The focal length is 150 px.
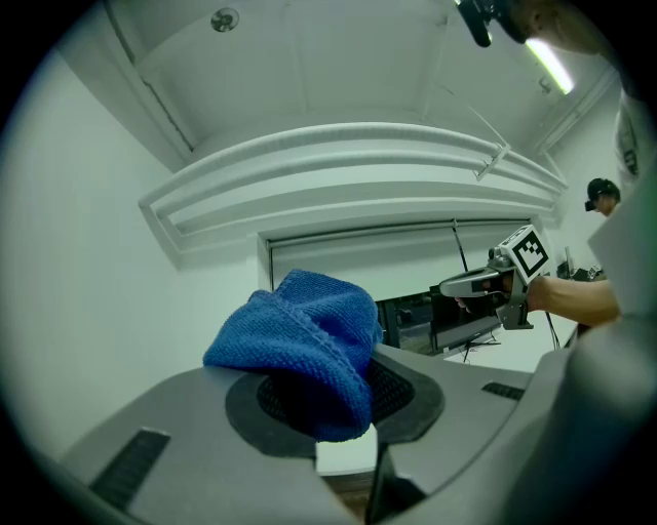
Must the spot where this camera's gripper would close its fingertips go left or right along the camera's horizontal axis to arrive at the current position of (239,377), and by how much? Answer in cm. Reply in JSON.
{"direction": "left", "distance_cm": 4.8}

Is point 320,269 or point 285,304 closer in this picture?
point 285,304

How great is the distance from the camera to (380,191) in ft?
3.680

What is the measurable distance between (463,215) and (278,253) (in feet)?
5.845

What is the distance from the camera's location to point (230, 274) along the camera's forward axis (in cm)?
107.0

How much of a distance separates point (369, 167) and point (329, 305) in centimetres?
130.0

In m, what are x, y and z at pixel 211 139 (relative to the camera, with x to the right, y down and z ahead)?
(-1.304, -1.371, 1.184)

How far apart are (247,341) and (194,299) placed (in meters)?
1.473

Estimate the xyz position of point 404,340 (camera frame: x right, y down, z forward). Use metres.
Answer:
(0.619, 0.643, 1.134)

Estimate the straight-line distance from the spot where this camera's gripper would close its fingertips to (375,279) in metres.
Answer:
1.170

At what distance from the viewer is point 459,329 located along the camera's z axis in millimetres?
706

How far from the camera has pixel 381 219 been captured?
119.4 cm

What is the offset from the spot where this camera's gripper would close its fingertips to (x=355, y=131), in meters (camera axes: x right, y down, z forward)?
(0.124, -0.739, 0.545)

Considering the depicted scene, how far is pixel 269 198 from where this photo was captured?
3.493ft

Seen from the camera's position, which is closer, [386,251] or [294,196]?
[294,196]

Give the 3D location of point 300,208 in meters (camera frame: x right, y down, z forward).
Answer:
(-0.235, -0.434, 1.167)

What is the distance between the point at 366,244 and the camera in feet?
4.236

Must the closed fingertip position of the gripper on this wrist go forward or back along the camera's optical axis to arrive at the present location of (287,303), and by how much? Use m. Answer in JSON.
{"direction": "back", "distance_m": 0.025}

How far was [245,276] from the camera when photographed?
1045 mm

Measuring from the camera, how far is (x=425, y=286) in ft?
3.898

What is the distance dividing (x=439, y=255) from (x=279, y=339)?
1.559m

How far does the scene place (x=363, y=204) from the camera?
3.738ft

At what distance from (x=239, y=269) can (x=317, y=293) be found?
1194mm

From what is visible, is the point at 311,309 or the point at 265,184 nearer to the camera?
the point at 311,309

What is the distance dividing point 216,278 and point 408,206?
5.361 feet
